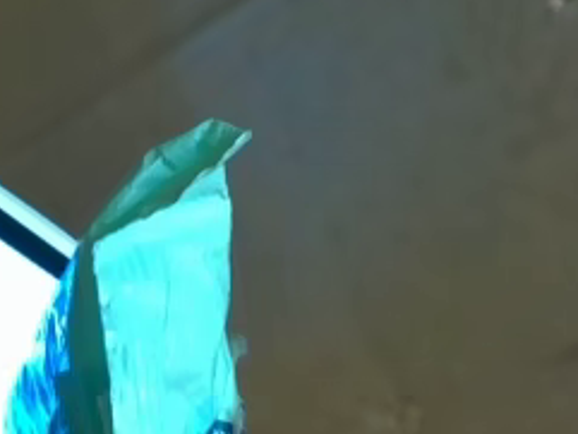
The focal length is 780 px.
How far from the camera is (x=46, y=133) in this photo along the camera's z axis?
0.248 meters

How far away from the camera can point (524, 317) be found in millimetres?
254

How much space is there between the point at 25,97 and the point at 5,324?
0.098 metres

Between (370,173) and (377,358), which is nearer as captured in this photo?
(370,173)

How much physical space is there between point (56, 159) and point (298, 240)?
0.277ft

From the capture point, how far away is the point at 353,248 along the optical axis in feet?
0.825

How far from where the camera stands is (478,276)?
250 mm

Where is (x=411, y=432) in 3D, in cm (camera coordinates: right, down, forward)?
(4.0, 7.4, 27.8)

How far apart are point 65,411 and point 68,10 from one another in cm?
17.5

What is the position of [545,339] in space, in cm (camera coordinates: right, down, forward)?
(7.7, 3.7, 25.5)

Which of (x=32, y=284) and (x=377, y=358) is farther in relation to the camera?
(x=377, y=358)

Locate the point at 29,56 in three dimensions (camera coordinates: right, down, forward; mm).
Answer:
(-82, -51, 238)

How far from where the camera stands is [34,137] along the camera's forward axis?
0.249m

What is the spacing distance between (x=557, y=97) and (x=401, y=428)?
0.123m

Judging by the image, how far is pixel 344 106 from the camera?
9.17 inches

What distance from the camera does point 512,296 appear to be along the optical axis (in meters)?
0.251

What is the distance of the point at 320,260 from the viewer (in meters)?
0.255

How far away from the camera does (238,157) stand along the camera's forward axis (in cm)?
24.4

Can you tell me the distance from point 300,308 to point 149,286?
17.0 centimetres

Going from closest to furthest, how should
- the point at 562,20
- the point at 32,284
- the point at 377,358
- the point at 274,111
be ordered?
the point at 32,284, the point at 562,20, the point at 274,111, the point at 377,358

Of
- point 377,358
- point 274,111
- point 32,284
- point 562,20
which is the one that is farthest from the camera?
point 377,358
